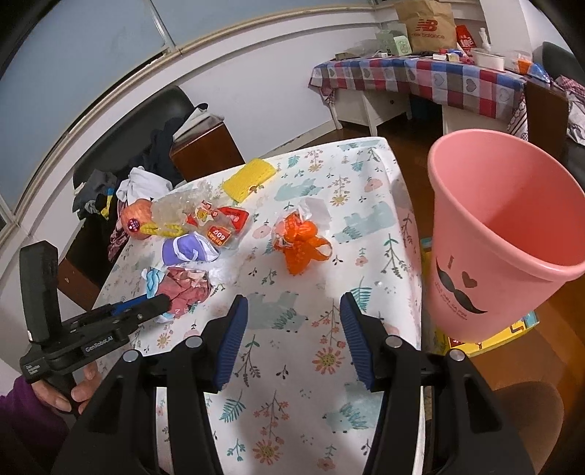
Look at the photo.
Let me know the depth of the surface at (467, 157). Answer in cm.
I'd say 21.0 centimetres.
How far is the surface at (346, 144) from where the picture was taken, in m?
0.305 metres.
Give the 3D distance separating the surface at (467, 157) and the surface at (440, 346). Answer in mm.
Roughly 301 millimetres in a straight line.
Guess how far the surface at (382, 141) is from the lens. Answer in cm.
Estimated at 28.2 centimetres.
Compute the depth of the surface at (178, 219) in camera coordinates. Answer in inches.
The surface at (178, 219) sits about 10.0 inches away.
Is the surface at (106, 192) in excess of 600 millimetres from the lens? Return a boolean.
true
